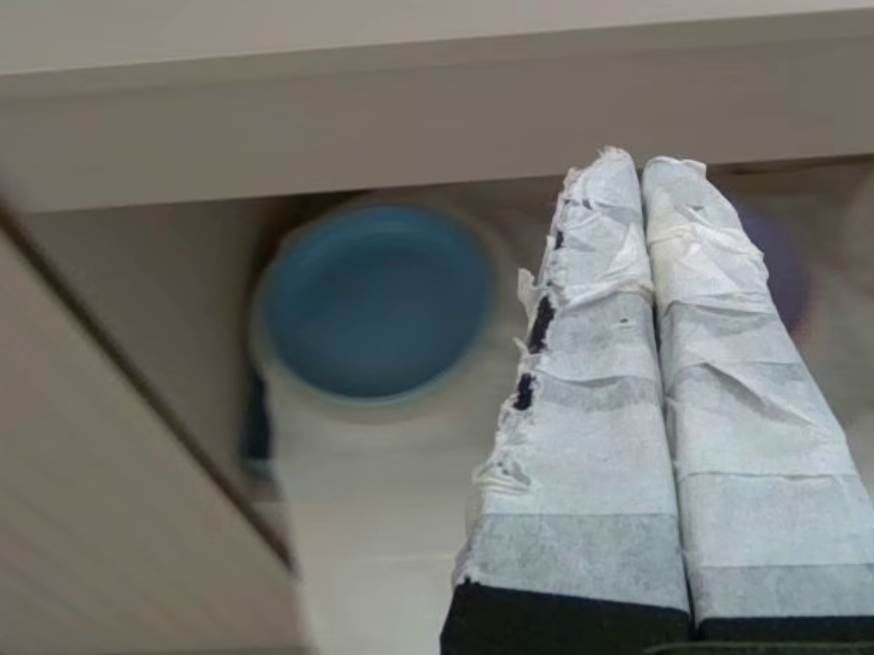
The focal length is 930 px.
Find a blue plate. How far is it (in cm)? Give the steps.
Pixel: (373, 306)
Endpoints: (272, 344), (488, 259)
Size in the image = sqrt((488 - 272)**2 + (344 - 259)**2) = 232 px
Real size ~ 20.2 cm
Depth = focal length * real size / size in the image = 930 * 20.2 / 232 = 81.0 cm
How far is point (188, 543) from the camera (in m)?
0.81
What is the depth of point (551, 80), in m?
0.42
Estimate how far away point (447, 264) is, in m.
0.85
